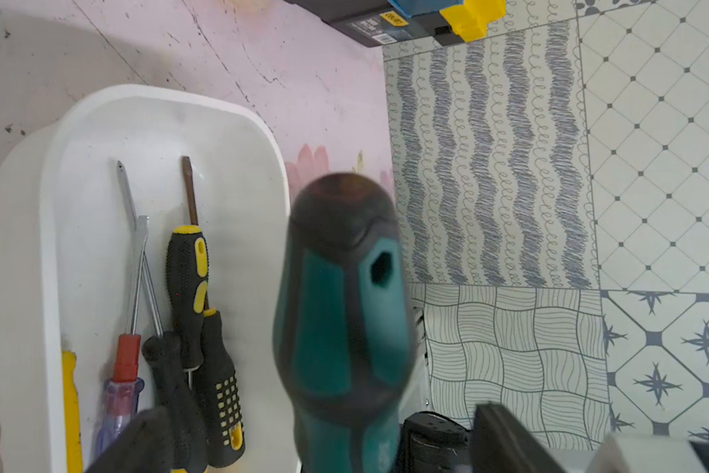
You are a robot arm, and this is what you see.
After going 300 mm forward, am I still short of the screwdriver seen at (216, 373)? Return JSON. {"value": false}
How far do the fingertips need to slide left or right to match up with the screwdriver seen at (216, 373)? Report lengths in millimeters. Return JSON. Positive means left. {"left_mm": 68}
